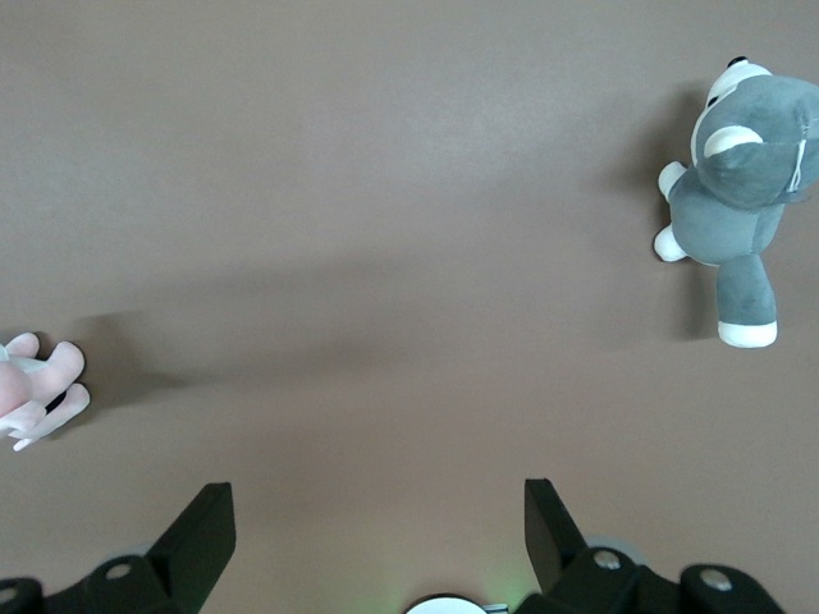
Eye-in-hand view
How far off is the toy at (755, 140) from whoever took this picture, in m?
0.409 metres.
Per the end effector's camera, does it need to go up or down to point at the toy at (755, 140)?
Up.
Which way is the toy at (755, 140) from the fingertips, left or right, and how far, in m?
Right: 0.299 metres.
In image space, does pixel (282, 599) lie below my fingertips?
Yes.
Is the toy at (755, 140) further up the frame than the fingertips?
Yes.
